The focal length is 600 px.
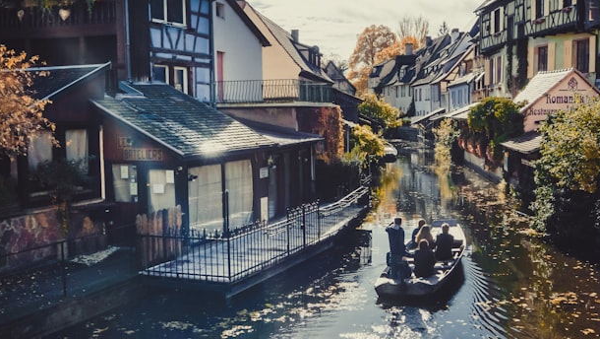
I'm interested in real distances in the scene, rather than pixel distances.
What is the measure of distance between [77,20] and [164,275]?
1255cm

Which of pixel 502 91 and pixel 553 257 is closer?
pixel 553 257

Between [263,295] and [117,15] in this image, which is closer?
[263,295]

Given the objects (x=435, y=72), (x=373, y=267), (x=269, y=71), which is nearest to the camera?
(x=373, y=267)

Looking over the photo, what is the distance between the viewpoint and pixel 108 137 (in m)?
18.6

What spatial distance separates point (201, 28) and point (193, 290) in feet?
48.4

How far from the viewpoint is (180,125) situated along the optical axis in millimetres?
19505

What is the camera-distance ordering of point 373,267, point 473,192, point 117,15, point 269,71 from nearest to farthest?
point 373,267
point 117,15
point 473,192
point 269,71

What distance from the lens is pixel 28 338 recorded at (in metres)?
12.5

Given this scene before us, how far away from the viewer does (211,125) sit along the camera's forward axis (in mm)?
20859

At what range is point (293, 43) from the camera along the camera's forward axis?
45948 mm

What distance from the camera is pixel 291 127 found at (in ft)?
88.2

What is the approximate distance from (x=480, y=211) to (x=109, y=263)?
1683cm

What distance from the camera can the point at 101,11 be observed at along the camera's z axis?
22833mm

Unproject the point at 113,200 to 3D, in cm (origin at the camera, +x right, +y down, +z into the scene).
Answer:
(-574, 96, 1868)

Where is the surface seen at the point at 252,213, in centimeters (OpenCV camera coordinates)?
(-175, 162, 2216)

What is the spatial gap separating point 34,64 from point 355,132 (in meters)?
20.0

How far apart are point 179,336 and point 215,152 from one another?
662cm

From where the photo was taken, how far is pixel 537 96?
3109cm

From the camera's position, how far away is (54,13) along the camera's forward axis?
926 inches

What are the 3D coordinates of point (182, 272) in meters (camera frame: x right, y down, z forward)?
(-2.99, 2.63, 15.36)

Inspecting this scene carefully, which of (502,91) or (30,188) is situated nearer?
(30,188)

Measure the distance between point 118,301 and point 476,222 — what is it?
50.3ft
